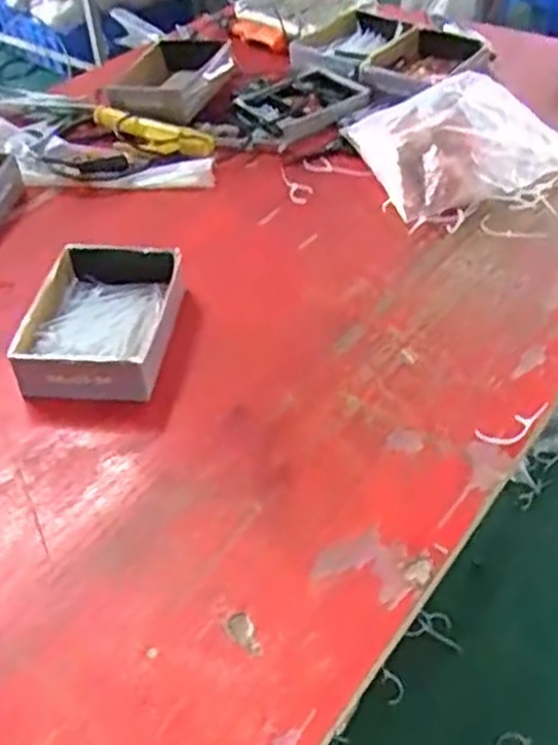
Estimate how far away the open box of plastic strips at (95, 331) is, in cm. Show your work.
Opposite edges: (20, 322), (176, 322)
Actual size ≈ 20.8 cm
Apparent size = 176 − 20 = 156 px
Focal length ≈ 810 px
Distance from the camera = focal length × actual size ÷ apparent size = 810 × 20.8 ÷ 156 = 108.0 cm
